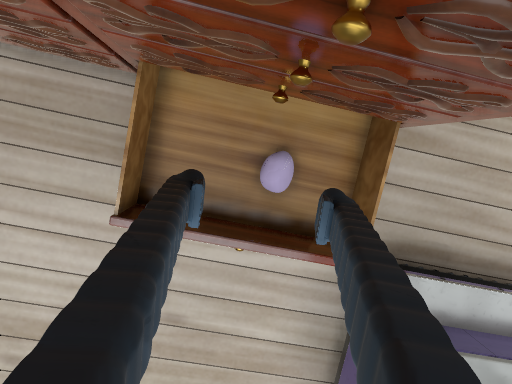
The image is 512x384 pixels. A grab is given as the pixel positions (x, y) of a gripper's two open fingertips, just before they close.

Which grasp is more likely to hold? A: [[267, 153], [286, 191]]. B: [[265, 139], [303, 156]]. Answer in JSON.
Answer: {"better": "A", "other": "slips"}

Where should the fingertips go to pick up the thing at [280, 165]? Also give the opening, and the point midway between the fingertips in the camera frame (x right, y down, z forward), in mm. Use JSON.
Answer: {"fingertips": [[257, 163], [295, 177]], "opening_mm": 89, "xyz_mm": [44, -45, 696]}

